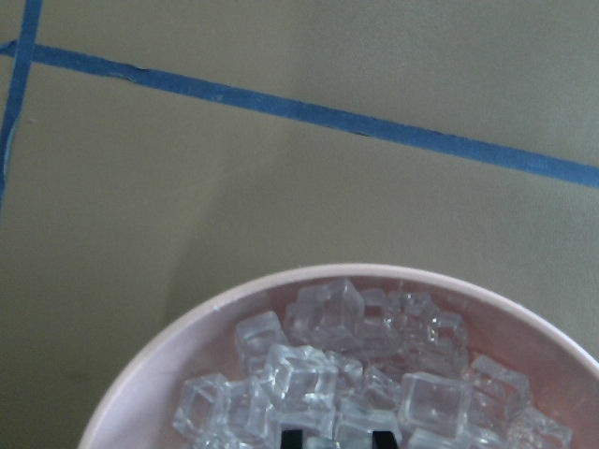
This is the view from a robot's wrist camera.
In the comparison between point (189, 320) and point (83, 428), the closer to the camera is point (189, 320).
The distance separating point (308, 413) and point (166, 293) is roughly 0.109 metres.
Looking at point (3, 110) and point (308, 413), the camera sits closer to point (308, 413).
